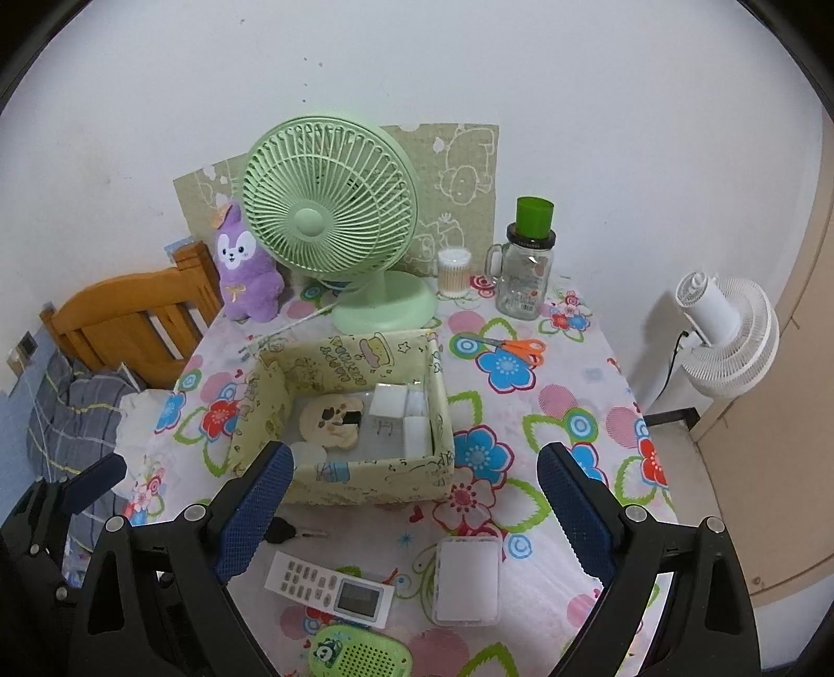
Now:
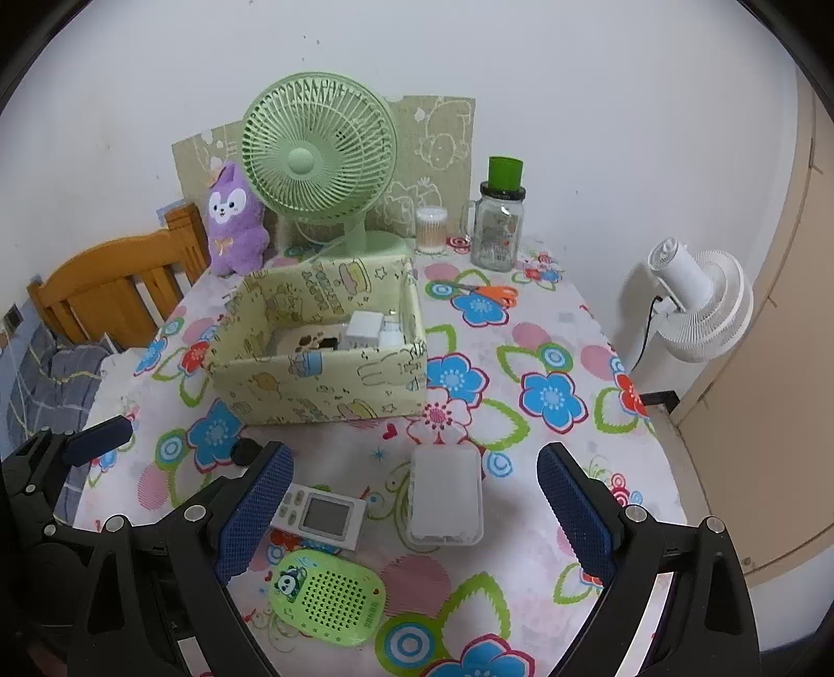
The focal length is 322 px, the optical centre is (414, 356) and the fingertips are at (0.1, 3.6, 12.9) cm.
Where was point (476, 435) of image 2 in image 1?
[499, 517]
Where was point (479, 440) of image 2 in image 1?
[502, 523]
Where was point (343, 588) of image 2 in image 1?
[374, 657]
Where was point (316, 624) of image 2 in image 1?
out of view
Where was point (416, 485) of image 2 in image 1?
[441, 576]
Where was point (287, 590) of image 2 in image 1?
[325, 658]
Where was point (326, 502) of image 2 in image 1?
[358, 587]
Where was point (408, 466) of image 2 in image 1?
[434, 550]
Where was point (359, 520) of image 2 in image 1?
[389, 603]
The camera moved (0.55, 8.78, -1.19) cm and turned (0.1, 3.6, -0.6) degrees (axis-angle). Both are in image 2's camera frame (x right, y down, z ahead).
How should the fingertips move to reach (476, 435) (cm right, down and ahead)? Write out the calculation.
Match in image 1: (499, 517)
Lens distortion: too large to triangulate
Depth by eye: about 30.7 cm
Right of the camera: about 6.1 cm
Down from the camera: about 7.8 cm
From the fingertips = (right, down, depth) - fingertips = (6.1, 7.8, 30.7) - (0.1, 3.6, 12.9) = (6.0, 4.2, 17.8) cm
Between the fingers? no
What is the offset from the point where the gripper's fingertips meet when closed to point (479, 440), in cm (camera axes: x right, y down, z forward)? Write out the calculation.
Match in image 1: (502, 523)
Lens distortion: too large to triangulate
Depth by eye: about 30.1 cm
Right of the camera: about 6.3 cm
Down from the camera: about 8.2 cm
From the fingertips = (right, down, depth) - fingertips = (6.3, 8.2, 30.1) - (0.1, 3.6, 12.9) = (6.2, 4.6, 17.2) cm
Between the fingers? no
